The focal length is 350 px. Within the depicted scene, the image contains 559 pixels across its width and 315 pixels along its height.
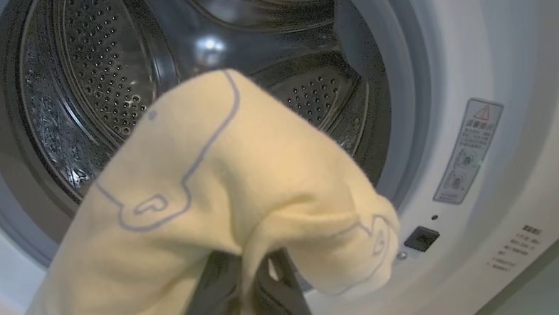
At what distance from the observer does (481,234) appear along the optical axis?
28.0cm

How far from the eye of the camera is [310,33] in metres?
0.576

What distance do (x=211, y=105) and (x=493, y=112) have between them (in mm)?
220

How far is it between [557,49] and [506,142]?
64 mm

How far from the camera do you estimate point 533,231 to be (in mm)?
277

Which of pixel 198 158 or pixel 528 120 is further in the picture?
pixel 528 120

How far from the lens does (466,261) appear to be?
11.45 inches

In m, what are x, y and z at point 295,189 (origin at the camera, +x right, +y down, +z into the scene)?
(0.004, 0.008, 0.090)

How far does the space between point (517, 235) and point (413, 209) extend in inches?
3.25

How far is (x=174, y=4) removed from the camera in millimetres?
548

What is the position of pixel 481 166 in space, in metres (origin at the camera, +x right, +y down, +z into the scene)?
(0.146, 0.007, 0.263)

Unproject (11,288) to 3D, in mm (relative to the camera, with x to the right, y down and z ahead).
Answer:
(-246, 120, 287)

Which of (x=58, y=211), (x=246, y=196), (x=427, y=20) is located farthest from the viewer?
(x=58, y=211)

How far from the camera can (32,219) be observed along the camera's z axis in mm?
261

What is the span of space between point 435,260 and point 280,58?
1.317 ft

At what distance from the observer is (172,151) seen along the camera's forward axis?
9.1 cm

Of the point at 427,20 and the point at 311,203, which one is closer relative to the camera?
the point at 311,203

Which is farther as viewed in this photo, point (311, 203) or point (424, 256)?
point (424, 256)

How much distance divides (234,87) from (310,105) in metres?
0.519

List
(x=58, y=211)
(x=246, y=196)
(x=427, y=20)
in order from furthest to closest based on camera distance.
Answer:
1. (x=58, y=211)
2. (x=427, y=20)
3. (x=246, y=196)

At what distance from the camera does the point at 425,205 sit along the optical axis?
0.913ft

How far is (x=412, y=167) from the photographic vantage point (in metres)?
0.259

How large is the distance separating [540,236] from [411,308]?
0.119 m
